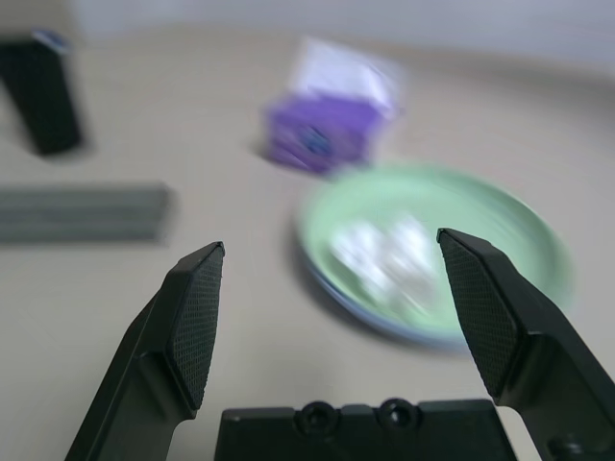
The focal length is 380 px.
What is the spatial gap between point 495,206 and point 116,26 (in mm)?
1325

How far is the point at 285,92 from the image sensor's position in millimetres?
655

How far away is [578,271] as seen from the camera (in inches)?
12.38

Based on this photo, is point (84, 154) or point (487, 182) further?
point (84, 154)

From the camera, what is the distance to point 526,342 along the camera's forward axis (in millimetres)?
77

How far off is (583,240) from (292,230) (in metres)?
0.28

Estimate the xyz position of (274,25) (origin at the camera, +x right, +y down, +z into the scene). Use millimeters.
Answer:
(-85, -595, 1089)

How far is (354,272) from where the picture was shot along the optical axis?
10.27 inches

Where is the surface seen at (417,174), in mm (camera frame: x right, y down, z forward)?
(110, -54, 364)

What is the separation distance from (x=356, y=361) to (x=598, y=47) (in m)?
0.97

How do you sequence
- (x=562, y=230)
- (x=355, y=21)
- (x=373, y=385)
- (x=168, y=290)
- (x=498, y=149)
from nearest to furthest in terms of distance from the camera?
1. (x=168, y=290)
2. (x=373, y=385)
3. (x=562, y=230)
4. (x=498, y=149)
5. (x=355, y=21)

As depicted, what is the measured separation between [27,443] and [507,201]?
377 mm

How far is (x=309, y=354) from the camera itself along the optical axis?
0.24 meters

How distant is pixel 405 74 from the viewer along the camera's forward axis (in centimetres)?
79.7

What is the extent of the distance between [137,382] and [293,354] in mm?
171

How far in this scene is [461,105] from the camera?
65.7 centimetres

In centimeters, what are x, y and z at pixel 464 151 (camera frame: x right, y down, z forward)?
(21.3, -10.4, 49.7)

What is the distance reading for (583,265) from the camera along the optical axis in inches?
12.64

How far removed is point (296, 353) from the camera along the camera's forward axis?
0.783 ft

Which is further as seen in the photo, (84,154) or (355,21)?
(355,21)

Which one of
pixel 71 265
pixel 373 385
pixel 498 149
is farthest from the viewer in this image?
pixel 498 149

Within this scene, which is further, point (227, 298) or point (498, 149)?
point (498, 149)

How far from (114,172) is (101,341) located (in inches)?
8.95
